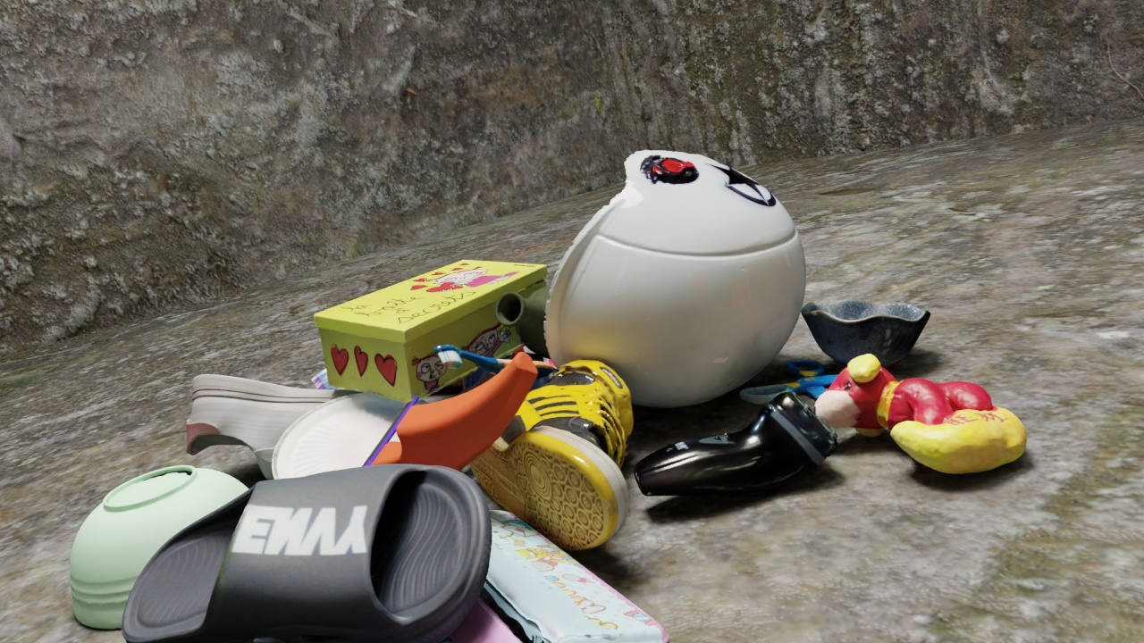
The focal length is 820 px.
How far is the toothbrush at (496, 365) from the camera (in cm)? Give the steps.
Edge pixels: (434, 350), (551, 373)
True span parallel to the image plane ≈ 9.3 cm
Span in the image = √((551 − 434)² + (373 − 350)²) = 119 px
Distance = focal length × true span ÷ span in the image = 820 × 9.3 ÷ 119 = 64.1 cm
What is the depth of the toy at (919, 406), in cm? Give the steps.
Edge pixels: (837, 376), (1021, 455)
True span parallel to the image plane ≈ 14.0 cm
Span in the image = √((1021 − 837)² + (455 − 376)²) = 200 px
Distance = focal length × true span ÷ span in the image = 820 × 14.0 ÷ 200 = 57.4 cm
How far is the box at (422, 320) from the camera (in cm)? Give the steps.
Edge pixels: (326, 371), (546, 290)
True span parallel to the image plane ≈ 23.4 cm
Span in the image = √((546 − 326)² + (371 − 290)²) = 234 px
Distance = focal length × true span ÷ span in the image = 820 × 23.4 ÷ 234 = 82.0 cm
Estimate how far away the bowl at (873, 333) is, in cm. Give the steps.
Edge pixels: (801, 313), (929, 318)
True span parallel to the image plane ≈ 11.7 cm
Span in the image = √((929 − 801)² + (318 − 313)²) = 128 px
Distance = focal length × true span ÷ span in the image = 820 × 11.7 ÷ 128 = 75.0 cm
